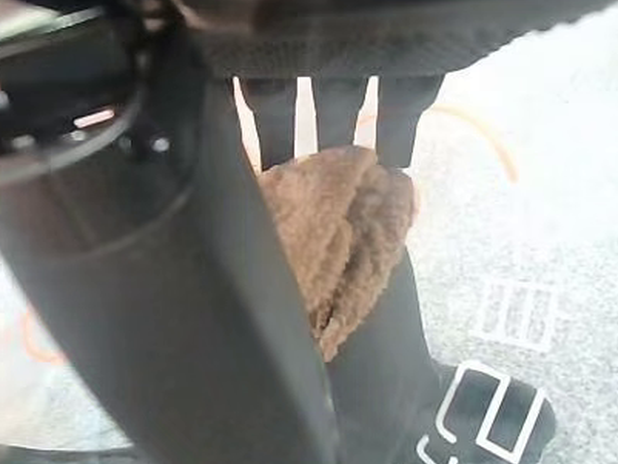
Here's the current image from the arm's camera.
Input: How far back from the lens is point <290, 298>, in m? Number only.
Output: 0.072
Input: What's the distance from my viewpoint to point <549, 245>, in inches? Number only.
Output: 6.0
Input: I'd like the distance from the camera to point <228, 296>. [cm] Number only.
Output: 6.0
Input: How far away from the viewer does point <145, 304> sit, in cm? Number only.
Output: 5.6
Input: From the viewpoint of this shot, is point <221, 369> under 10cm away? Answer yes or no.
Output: Yes
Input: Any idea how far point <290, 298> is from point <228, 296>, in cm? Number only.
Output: 1.5
